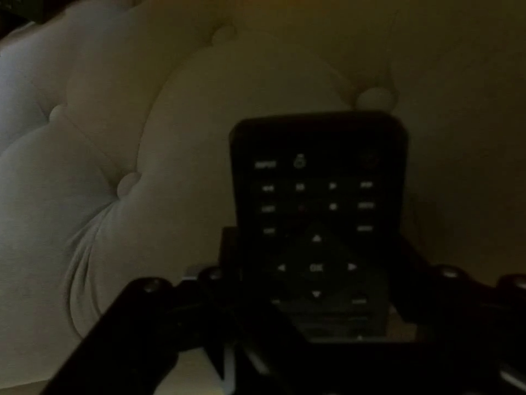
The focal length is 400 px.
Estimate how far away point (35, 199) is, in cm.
26.7
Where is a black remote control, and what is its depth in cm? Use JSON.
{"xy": [318, 162], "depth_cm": 13.2}
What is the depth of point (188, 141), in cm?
23.1
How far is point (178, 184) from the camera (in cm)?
21.8
